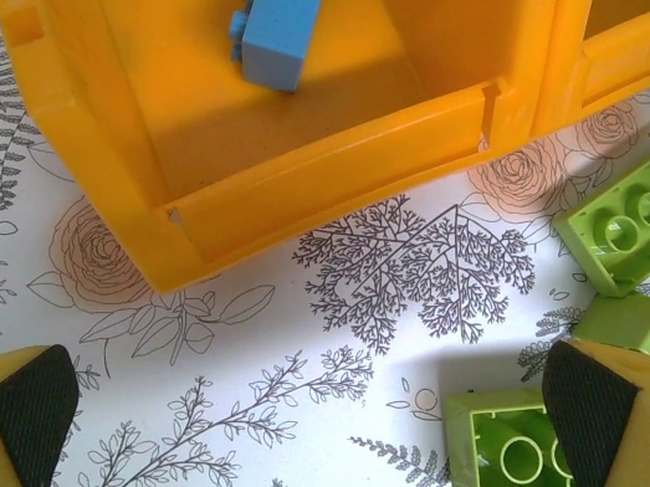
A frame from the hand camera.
Scanning this photo from top to bottom, which do you reach first, the blue lego near (x=271, y=32) or the lime green brick near (x=624, y=232)?
the blue lego
When adding a border on one side to centre the lime green brick near (x=624, y=232), which side gets the border, left or right?
right
Suppose someone mistakenly exchanged the positions of the lime green brick near (x=624, y=232) and the blue lego near (x=271, y=32). Would the lime green brick near (x=624, y=232) end up on the left or right of the blue lego near (x=271, y=32) from this camera's view?
left
